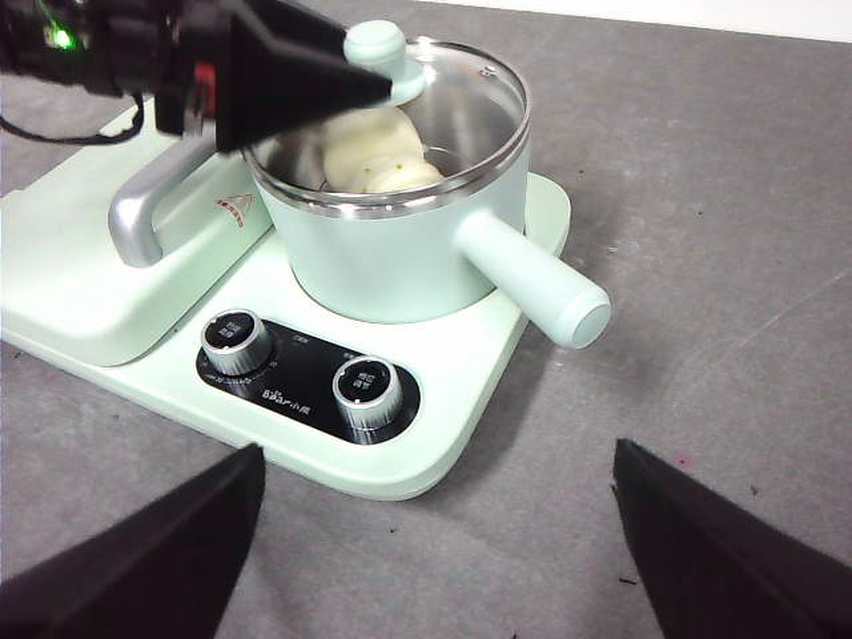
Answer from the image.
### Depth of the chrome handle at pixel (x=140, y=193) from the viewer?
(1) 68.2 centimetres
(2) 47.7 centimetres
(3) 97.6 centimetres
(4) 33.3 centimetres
(4) 33.3 centimetres

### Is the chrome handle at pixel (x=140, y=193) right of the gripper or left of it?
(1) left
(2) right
(1) left

